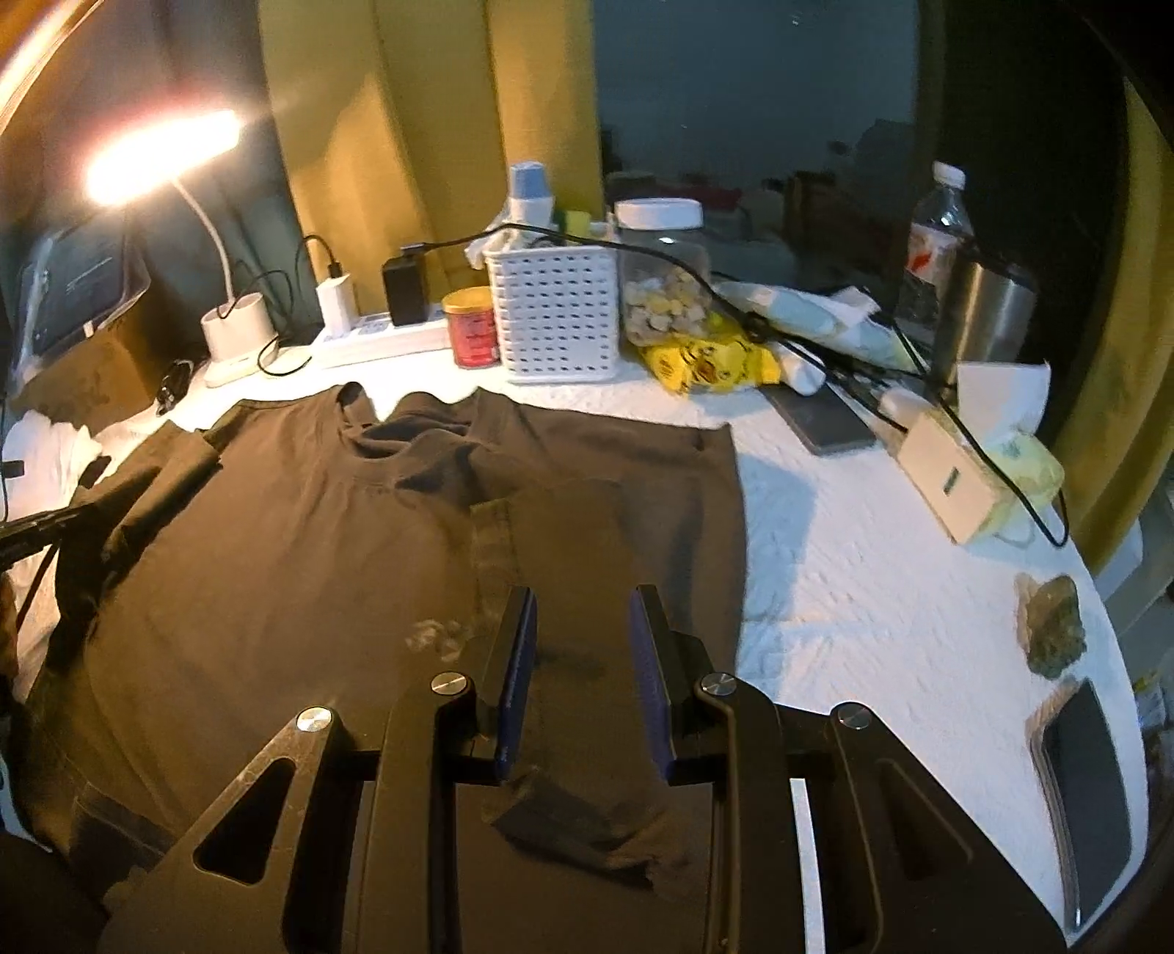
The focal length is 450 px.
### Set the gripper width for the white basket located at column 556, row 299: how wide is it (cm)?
9.2 cm.

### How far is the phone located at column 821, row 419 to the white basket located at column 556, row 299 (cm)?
21.4 cm.

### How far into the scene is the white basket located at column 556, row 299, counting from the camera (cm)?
31.1 cm.

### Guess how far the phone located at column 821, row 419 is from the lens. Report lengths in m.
0.299 m.

